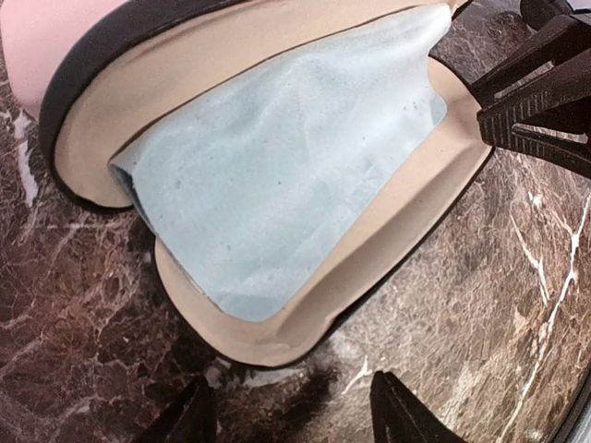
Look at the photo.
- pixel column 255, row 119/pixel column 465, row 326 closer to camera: pixel column 255, row 119
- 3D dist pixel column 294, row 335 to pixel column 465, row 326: 94 millimetres
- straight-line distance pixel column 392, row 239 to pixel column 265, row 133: 58 millimetres
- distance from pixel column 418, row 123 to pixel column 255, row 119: 83 millimetres
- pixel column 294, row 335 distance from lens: 89 millimetres
